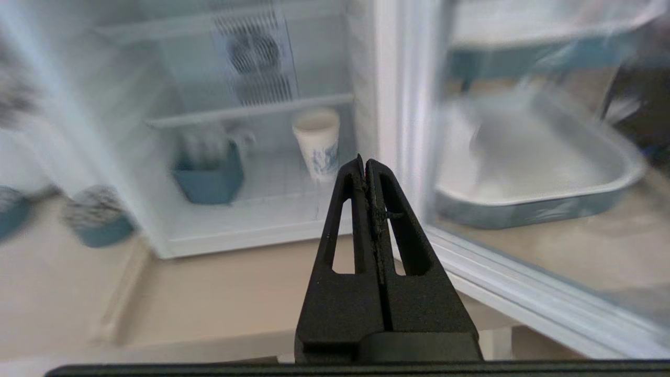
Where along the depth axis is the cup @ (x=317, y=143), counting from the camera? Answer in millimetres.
534
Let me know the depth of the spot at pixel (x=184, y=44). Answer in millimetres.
551
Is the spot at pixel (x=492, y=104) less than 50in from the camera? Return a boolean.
true
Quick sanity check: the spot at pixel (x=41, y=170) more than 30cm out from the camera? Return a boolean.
true
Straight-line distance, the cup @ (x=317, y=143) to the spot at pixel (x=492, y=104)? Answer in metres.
0.466
